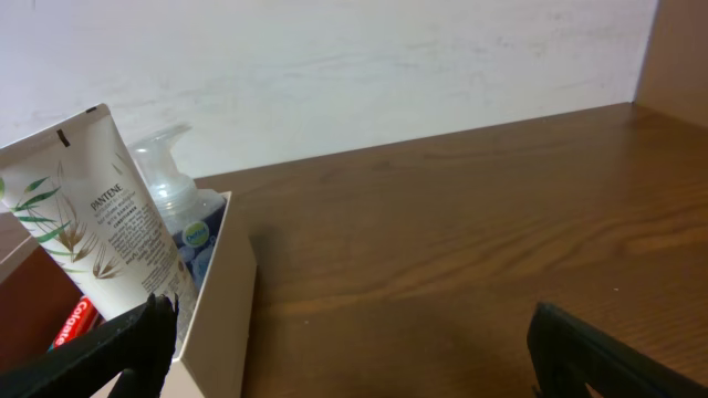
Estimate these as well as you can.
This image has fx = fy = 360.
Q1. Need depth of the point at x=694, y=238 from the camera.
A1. Approx. 33.0 cm

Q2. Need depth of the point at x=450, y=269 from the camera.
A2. Approx. 34.3 cm

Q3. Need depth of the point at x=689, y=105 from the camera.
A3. Approx. 53.3 cm

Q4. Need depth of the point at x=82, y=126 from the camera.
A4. Approx. 18.0 cm

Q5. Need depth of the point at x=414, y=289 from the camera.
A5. Approx. 32.8 cm

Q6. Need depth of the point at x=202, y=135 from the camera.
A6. Approx. 57.3 cm

